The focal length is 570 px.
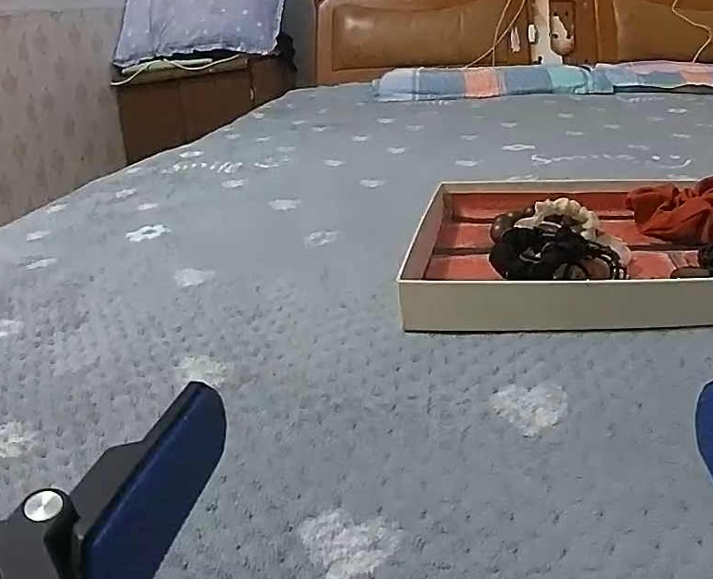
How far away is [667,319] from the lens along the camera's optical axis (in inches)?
12.48

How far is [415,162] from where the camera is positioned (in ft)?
2.697

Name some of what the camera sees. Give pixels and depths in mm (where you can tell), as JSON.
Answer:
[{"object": "shallow cardboard tray", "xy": [634, 299], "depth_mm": 317}, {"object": "bed", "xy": [365, 193], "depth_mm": 676}, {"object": "rust-red scrunchie", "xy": [681, 207], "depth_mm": 430}, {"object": "pale bead bracelet", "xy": [583, 219]}]

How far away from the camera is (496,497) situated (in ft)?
0.741

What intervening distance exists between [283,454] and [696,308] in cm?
25.5

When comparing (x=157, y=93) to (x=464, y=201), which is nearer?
(x=464, y=201)

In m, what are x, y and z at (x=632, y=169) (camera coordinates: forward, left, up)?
(0.672, -0.356, 0.154)

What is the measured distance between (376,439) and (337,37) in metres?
1.933

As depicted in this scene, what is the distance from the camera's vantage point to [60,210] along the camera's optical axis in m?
0.740

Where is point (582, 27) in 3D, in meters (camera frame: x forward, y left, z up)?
(1.727, -0.766, 0.909)

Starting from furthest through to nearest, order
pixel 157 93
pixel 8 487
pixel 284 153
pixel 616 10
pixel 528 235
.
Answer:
pixel 157 93
pixel 616 10
pixel 284 153
pixel 528 235
pixel 8 487

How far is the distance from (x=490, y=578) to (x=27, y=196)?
1.791 m

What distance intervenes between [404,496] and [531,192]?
383 mm

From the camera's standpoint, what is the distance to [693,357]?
28.9 centimetres

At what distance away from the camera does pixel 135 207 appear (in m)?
0.720

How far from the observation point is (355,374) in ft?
1.066

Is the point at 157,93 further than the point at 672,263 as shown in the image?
Yes

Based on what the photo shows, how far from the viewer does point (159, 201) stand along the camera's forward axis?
73.5 cm
